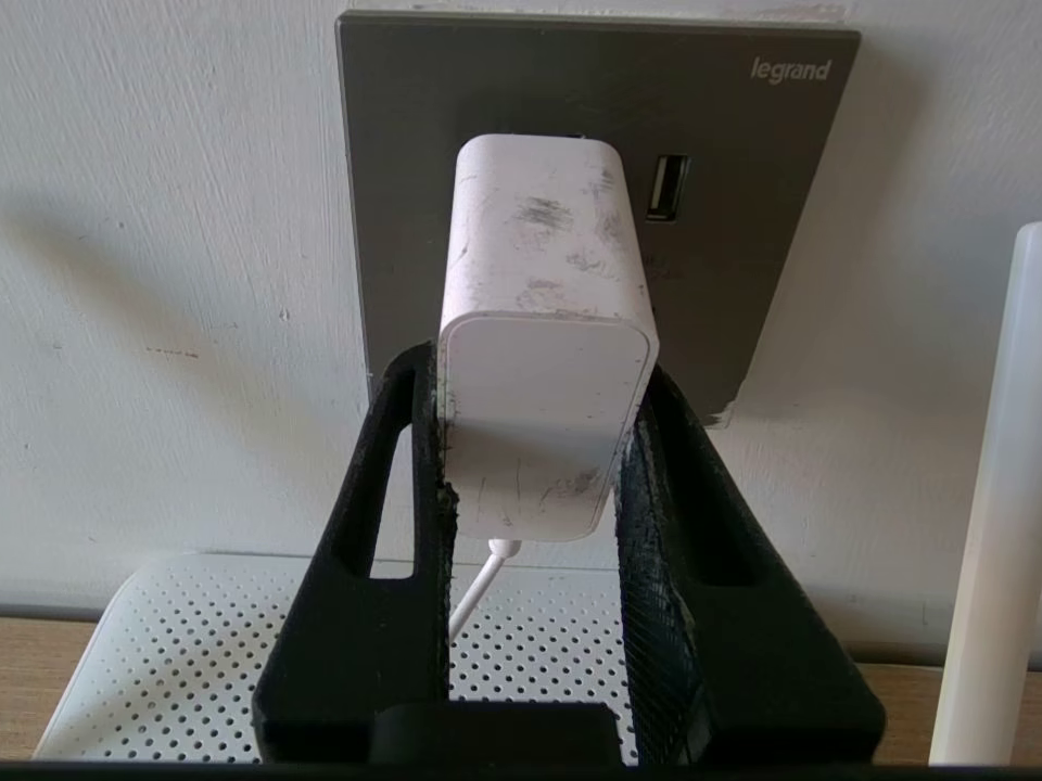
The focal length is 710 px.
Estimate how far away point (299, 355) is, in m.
0.170
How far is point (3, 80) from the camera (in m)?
0.135
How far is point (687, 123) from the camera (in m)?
0.123
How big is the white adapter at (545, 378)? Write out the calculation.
Real span: about 7.0 cm
Edges: (538, 540), (557, 138)
Span in the image = sqrt((557 - 538)^2 + (540 - 138)^2) = 402 px
